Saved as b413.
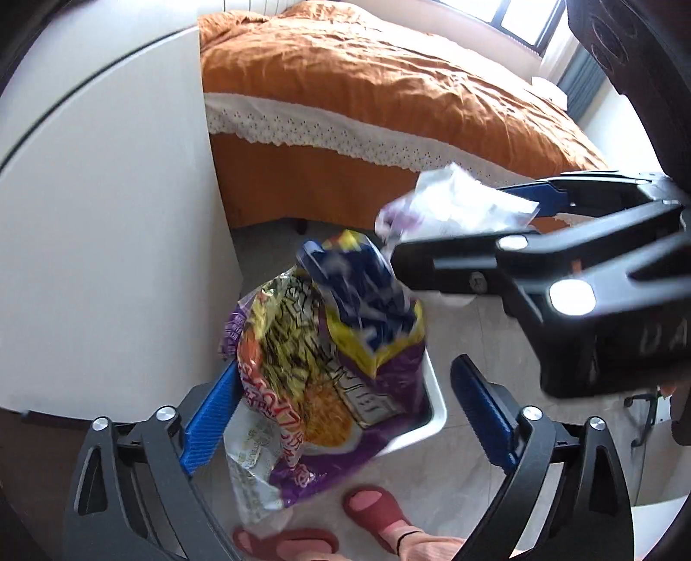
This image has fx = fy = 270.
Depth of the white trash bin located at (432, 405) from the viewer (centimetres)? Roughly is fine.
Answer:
33
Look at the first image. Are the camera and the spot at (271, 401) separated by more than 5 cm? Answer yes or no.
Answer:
yes
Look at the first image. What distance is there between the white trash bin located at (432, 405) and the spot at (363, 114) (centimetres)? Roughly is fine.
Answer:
46
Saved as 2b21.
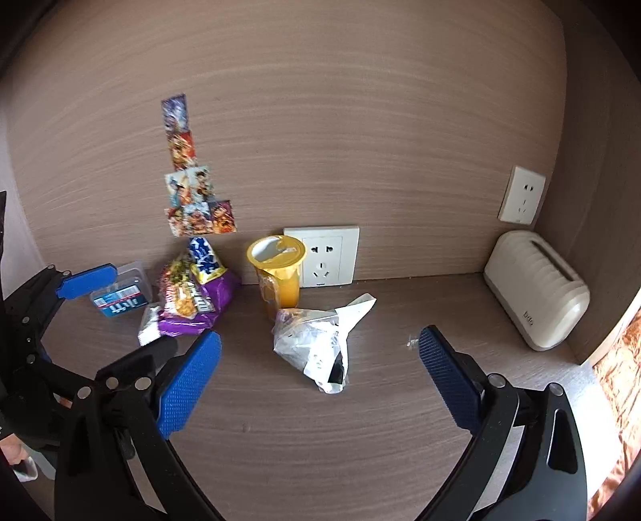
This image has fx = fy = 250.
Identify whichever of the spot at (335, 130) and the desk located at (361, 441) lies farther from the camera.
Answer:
spot at (335, 130)
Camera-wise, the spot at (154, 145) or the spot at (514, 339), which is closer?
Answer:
spot at (154, 145)
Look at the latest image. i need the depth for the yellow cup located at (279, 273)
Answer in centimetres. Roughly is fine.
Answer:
21
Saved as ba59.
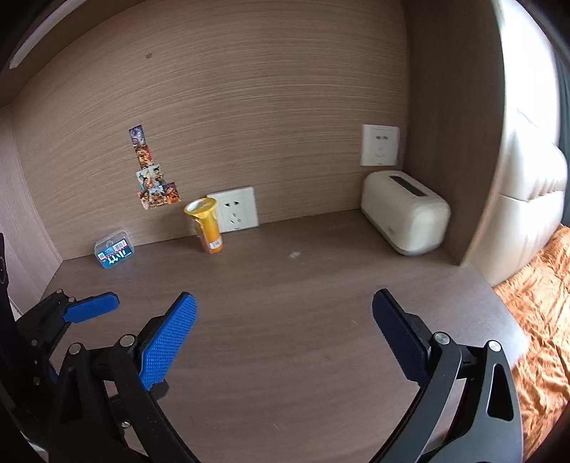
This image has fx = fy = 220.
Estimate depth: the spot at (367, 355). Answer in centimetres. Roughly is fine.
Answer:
21
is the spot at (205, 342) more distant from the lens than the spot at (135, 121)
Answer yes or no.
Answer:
no
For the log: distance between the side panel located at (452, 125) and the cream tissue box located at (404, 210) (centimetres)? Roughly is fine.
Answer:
18
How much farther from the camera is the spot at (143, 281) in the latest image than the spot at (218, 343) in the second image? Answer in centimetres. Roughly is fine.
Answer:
22
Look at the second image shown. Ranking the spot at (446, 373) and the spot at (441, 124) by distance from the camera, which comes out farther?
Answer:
spot at (441, 124)
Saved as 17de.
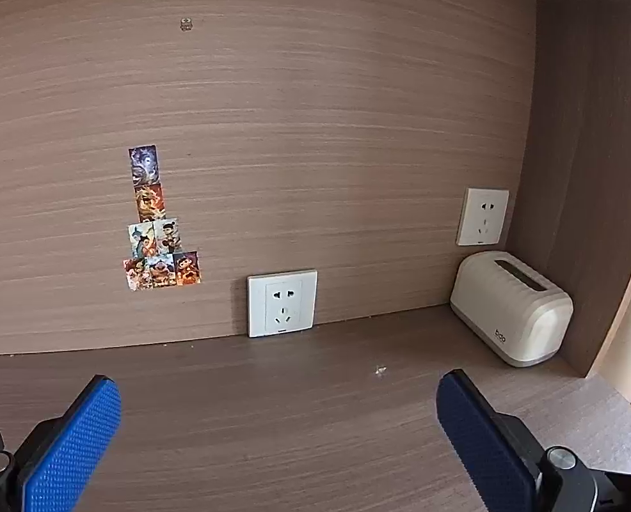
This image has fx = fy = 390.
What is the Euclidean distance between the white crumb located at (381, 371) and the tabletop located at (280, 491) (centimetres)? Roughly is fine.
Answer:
20
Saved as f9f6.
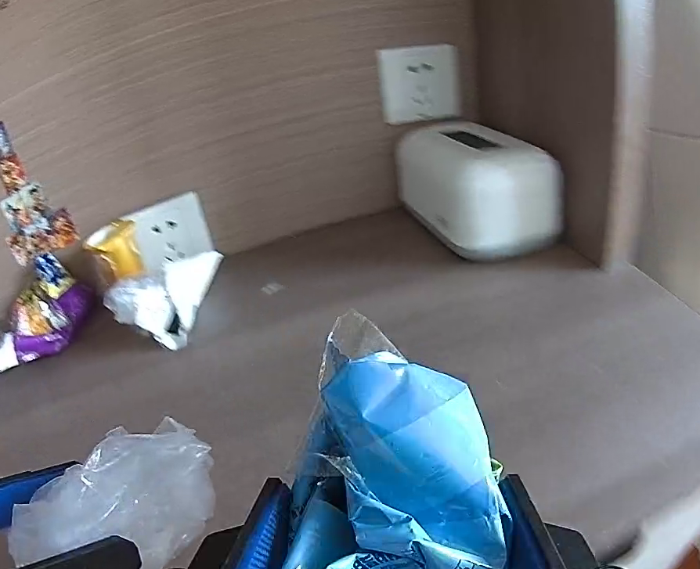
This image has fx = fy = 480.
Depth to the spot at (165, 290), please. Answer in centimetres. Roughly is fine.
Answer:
41
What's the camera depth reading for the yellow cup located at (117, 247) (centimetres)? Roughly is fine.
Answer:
42
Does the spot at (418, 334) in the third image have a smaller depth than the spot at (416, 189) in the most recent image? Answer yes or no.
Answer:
yes
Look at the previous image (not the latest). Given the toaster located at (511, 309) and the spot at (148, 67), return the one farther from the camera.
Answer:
toaster located at (511, 309)
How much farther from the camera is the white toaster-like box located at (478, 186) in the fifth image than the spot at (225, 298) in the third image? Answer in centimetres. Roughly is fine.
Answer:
9
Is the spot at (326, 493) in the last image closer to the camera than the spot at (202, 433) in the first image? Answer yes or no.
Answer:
no
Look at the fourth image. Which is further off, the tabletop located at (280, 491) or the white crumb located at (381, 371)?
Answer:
white crumb
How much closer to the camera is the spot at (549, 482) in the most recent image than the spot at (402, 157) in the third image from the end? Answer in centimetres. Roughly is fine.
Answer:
18
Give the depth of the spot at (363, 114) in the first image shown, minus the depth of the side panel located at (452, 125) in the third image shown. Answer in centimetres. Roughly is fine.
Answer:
13
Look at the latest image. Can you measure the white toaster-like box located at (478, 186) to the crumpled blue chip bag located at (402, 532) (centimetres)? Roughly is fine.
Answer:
34
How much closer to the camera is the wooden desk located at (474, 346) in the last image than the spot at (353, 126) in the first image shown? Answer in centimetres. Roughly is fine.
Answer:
6
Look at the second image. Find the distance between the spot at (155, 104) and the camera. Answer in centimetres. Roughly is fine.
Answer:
17
